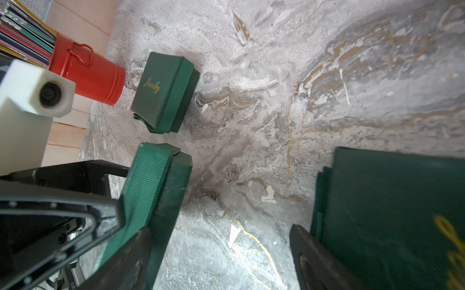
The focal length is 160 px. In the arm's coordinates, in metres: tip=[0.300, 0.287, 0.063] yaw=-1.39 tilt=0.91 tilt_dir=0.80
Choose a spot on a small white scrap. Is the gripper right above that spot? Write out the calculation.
Small white scrap: at (235, 230)
Going straight down, the gripper lands at: (261, 220)
Gap right in the picture ~ -0.026 m
Gap up in the picture ~ -0.010 m
Picture right, in the arm's axes = (cos(yaw), sin(yaw)) = (cos(-1.39), sin(-1.39)) = (0.180, -0.984)
Picture up, in the arm's axes = (-sin(yaw), cos(yaw)) = (0.984, 0.180)
Move = gap right * picture right + gap up * picture up = -0.026 * (0.180, -0.984) + (-0.010) * (0.984, 0.180) = (-0.015, 0.024) m
Target = tip + move = (0.300, 0.287) + (-0.015, 0.024) = (0.285, 0.311) m
Distance to move = sqrt((-0.015)**2 + 0.024**2) = 0.028 m
Lined up (within 0.02 m)? 0.028 >= 0.02, so no
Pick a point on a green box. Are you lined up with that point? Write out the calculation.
Green box: at (170, 75)
Going straight down, the gripper lands at: (261, 220)
Gap right in the picture ~ -0.089 m
Gap up in the picture ~ 0.143 m
Picture right, in the arm's axes = (cos(yaw), sin(yaw)) = (cos(-1.39), sin(-1.39)) = (0.180, -0.984)
Picture up, in the arm's axes = (-sin(yaw), cos(yaw)) = (0.984, 0.180)
Move = gap right * picture right + gap up * picture up = -0.089 * (0.180, -0.984) + 0.143 * (0.984, 0.180) = (0.125, 0.113) m
Target = tip + move = (0.300, 0.287) + (0.125, 0.113) = (0.425, 0.400) m
Distance to move = sqrt(0.125**2 + 0.113**2) = 0.169 m
Lined up (within 0.02 m)? 0.169 >= 0.02, so no
